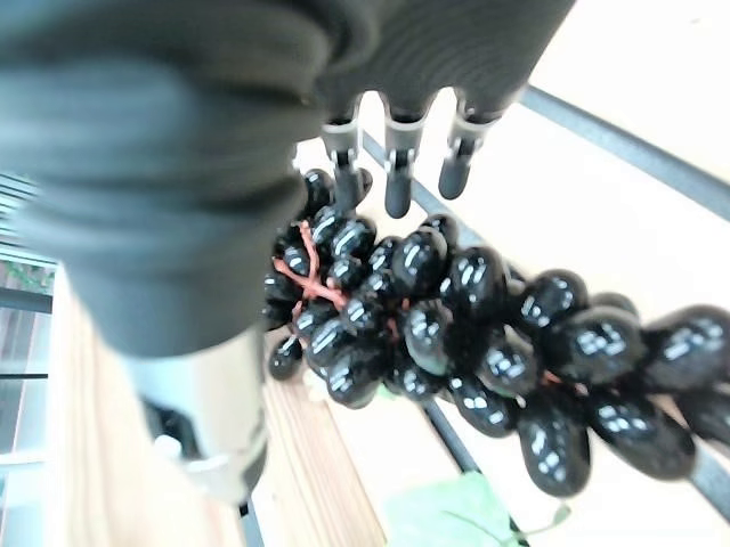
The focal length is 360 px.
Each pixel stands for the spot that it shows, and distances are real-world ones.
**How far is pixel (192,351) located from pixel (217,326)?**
0.7 cm

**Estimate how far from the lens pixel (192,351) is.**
6.5 cm

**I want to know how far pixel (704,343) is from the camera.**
9.5 cm

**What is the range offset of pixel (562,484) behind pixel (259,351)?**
2.9 cm

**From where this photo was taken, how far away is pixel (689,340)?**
9.7 cm

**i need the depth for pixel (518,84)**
8.2 cm

